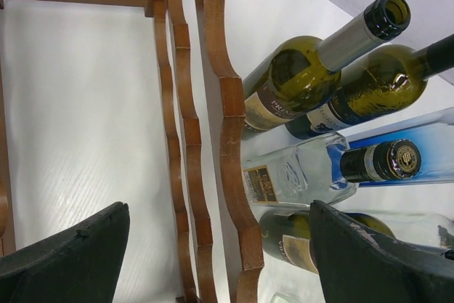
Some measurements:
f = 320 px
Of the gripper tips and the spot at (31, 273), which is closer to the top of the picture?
The gripper tips.
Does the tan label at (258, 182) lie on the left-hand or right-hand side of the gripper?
Right.
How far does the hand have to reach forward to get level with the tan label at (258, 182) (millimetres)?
145 mm.
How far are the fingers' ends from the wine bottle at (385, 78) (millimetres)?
270 mm.
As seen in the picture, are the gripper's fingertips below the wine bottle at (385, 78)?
Yes.
